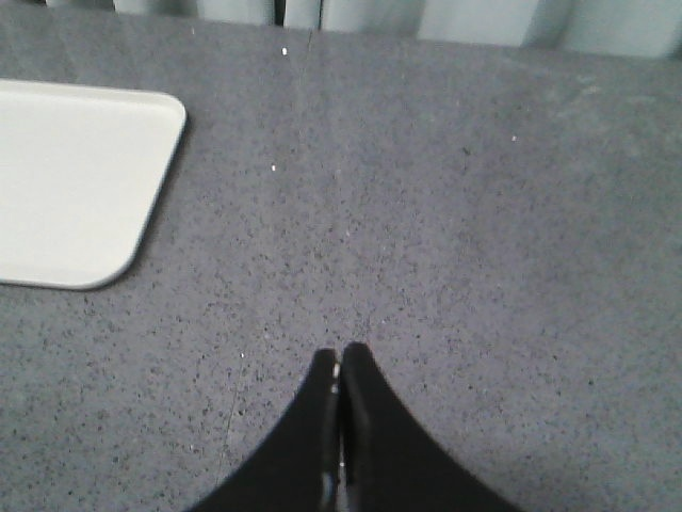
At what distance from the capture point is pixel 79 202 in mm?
431

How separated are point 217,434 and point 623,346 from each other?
0.286 meters

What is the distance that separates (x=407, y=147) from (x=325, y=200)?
10.3 cm

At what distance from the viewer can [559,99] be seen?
0.548 meters

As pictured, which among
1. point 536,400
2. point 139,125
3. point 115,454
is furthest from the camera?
point 139,125

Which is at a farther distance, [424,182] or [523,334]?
[424,182]

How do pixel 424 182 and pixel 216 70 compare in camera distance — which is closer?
pixel 424 182

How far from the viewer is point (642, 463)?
0.328 meters

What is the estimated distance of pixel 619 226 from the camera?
445 millimetres

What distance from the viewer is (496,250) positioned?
0.424 m

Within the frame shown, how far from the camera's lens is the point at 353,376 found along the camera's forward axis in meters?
0.097

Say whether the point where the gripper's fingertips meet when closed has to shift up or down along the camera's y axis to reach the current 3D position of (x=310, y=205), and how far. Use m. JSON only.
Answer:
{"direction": "up", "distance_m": 0.064}

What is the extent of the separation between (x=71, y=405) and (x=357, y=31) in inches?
19.21

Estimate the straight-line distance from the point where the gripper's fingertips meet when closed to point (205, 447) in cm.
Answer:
24.0

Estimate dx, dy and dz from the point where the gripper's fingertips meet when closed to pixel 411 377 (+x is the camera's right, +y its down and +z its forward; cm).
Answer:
(4.7, 5.8, 23.9)

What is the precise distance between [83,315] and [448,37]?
19.82 inches

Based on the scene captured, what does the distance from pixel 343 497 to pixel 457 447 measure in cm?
26.4

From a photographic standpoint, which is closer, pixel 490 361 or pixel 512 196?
pixel 490 361

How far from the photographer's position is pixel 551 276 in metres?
0.411

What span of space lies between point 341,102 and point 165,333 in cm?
28.8

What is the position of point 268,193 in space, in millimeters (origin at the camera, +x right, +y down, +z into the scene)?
(-60, -43, 449)

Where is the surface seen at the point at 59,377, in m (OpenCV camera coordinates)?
(-0.181, 0.086, 0.344)

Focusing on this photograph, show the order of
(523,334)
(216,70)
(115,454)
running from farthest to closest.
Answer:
(216,70)
(523,334)
(115,454)

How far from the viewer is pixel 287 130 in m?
0.498

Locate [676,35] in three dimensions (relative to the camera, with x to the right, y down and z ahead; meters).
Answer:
(0.376, -0.231, 0.586)

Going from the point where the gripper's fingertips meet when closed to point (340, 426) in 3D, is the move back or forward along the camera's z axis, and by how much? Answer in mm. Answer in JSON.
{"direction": "back", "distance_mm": 26}

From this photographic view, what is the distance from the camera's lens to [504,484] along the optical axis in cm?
31.7
